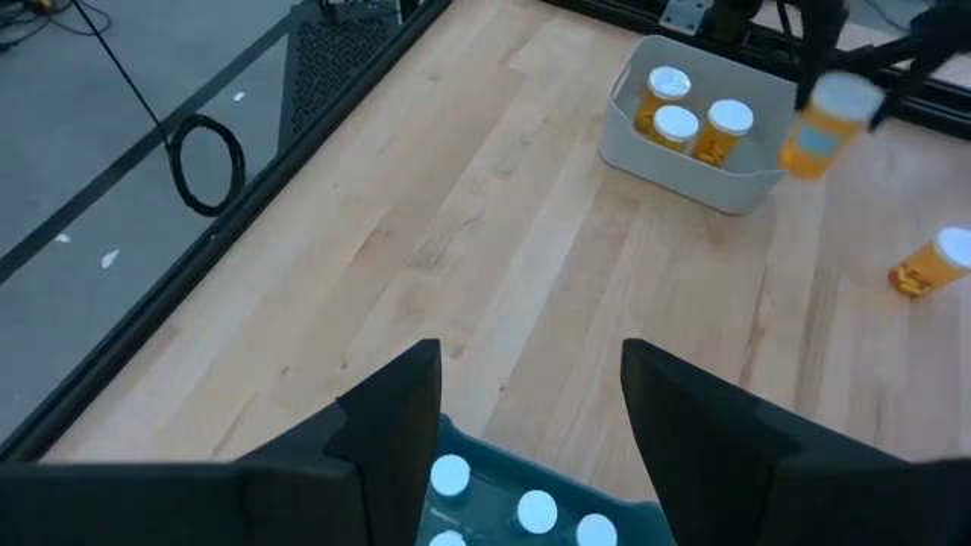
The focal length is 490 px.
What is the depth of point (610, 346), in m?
0.45
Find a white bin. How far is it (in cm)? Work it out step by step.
Position in the image: (730, 188)
Edge pixels: (677, 192), (724, 59)
Size in the image = sqrt((724 - 677)^2 + (192 - 59)^2) = 141 px
Real size ≈ 15.6 cm
Depth = focal length * real size / size in the image = 490 * 15.6 / 141 = 54.2 cm
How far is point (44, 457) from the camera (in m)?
0.38
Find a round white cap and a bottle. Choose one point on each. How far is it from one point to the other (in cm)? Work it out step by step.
Round white cap: pixel (537, 505), depth ≈ 32.4 cm
Bottle: pixel (847, 97), depth ≈ 34.2 cm
Gap in the image plane ≈ 35.5 cm
Depth gap = 34.2 - 32.4 = 1.8 cm
Total distance = sqrt(gap in the image plane^2 + depth gap^2) = sqrt(35.5^2 + 1.8^2) = 35.5 cm
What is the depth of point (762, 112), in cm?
54.8
